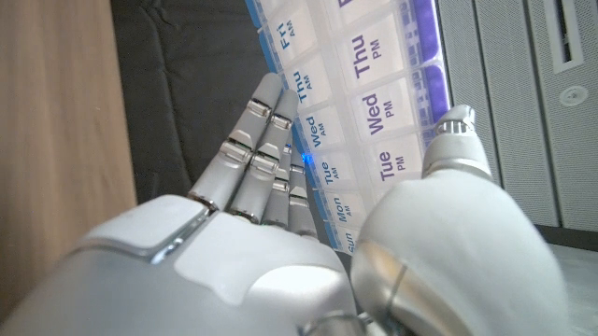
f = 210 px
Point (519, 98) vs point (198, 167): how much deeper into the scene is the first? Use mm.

approx. 579 millimeters

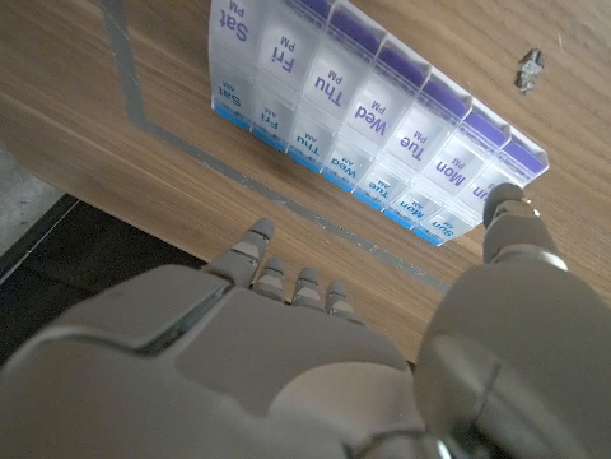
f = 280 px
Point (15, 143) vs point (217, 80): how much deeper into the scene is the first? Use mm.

approx. 239 millimeters

